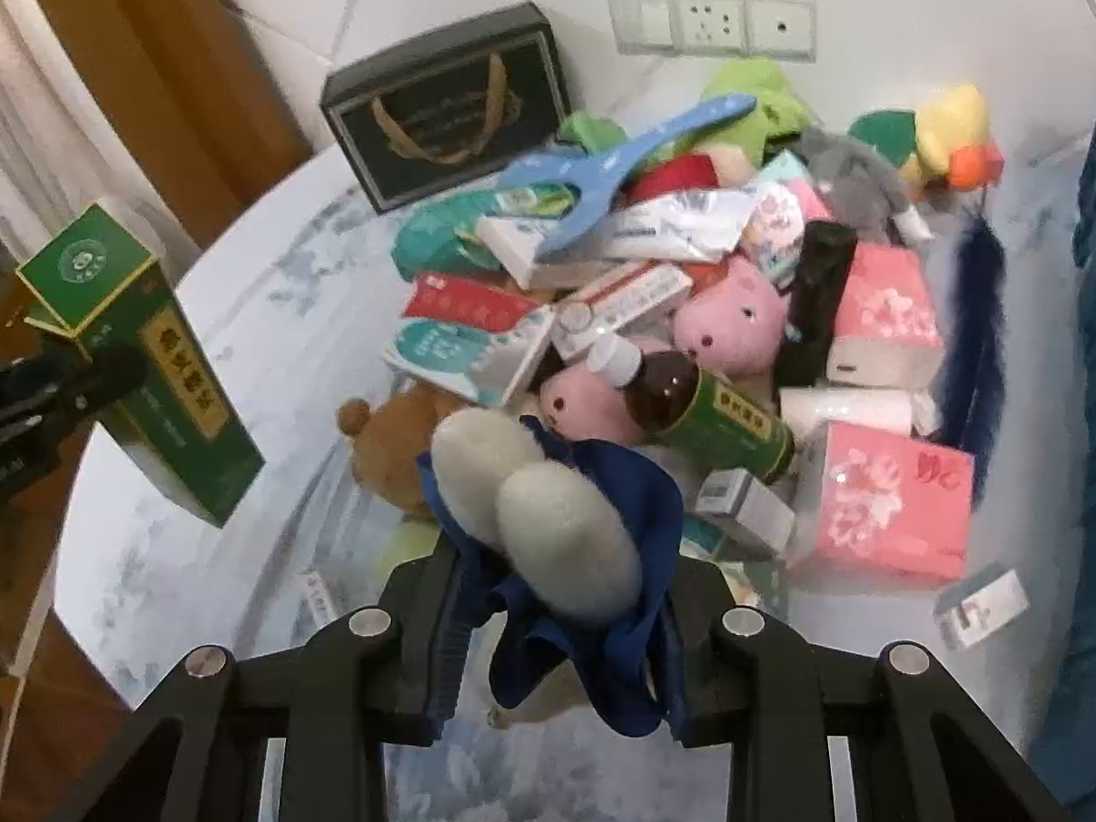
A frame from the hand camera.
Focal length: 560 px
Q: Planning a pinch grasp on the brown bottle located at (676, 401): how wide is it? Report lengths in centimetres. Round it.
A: approximately 5cm
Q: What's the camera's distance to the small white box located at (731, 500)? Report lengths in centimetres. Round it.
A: approximately 31cm
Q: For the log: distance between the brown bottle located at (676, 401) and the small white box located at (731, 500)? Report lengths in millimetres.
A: approximately 69mm
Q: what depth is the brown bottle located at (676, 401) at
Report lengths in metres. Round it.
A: approximately 0.31m
